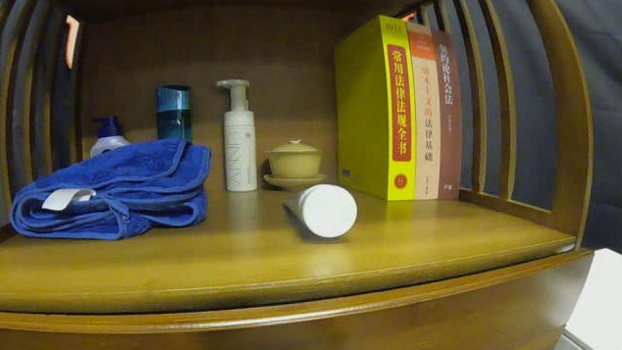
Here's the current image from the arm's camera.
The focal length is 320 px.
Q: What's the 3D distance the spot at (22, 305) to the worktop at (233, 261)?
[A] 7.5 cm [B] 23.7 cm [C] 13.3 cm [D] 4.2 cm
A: C
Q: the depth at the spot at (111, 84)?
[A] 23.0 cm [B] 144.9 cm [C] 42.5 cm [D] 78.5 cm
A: C
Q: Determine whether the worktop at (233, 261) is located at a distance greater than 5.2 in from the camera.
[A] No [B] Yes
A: B
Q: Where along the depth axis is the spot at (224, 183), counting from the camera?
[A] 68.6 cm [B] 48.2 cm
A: B
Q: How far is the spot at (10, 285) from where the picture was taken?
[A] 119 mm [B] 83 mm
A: A
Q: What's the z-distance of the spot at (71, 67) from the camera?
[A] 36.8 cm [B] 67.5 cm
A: A
